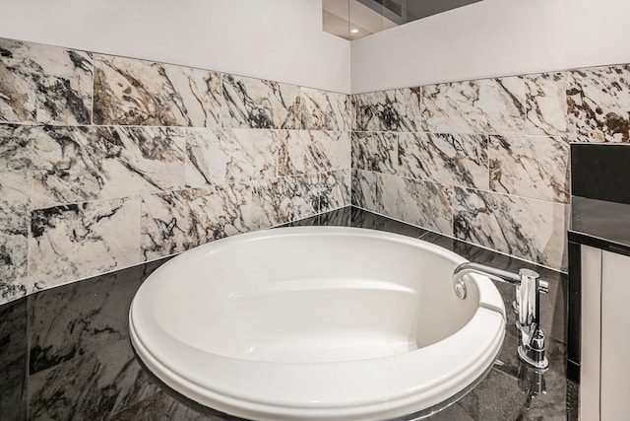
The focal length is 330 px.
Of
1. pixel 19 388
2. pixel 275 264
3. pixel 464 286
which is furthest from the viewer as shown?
pixel 275 264

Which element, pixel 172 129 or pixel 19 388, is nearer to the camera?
pixel 19 388

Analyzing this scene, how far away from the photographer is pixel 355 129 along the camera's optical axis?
88.0 inches

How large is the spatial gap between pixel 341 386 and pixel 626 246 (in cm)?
67

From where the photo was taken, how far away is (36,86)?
3.49ft

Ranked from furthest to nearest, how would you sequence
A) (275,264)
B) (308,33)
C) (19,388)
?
(308,33) > (275,264) > (19,388)

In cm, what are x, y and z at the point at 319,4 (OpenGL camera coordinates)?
(3, 123, -201)

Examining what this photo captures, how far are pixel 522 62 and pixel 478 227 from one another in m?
0.72

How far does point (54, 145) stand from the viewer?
111 cm

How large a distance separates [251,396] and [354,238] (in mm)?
1098

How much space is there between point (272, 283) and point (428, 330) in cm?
73

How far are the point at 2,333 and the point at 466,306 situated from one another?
137cm

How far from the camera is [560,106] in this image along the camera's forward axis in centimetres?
128

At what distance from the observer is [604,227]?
879mm

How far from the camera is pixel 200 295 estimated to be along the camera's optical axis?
4.39 feet

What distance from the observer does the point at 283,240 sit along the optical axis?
1623mm

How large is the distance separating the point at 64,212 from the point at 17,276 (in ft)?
0.77

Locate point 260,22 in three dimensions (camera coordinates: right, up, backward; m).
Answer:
(-0.28, 0.95, -1.70)

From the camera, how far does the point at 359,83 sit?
2178 millimetres

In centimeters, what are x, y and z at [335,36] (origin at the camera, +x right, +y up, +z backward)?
(13, 110, -212)

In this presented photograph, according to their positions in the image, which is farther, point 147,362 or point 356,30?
point 356,30

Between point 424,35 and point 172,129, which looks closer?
point 172,129

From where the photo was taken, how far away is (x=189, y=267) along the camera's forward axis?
129 centimetres
